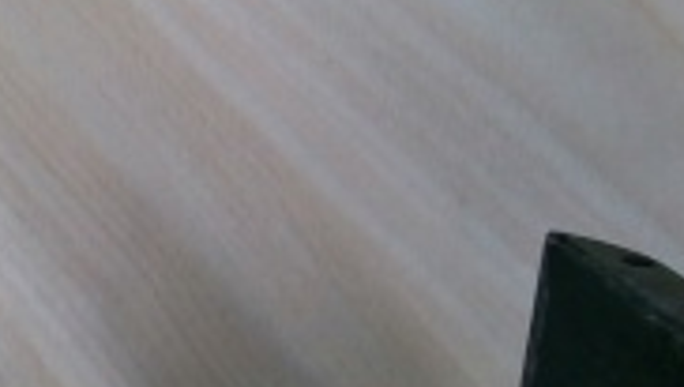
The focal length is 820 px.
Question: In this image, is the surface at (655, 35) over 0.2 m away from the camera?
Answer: No

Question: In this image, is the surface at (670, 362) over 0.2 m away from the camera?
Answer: No

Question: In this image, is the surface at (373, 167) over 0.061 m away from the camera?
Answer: Yes

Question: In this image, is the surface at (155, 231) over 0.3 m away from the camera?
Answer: No

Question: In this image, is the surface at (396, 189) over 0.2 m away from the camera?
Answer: No

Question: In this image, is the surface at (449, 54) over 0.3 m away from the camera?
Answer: No

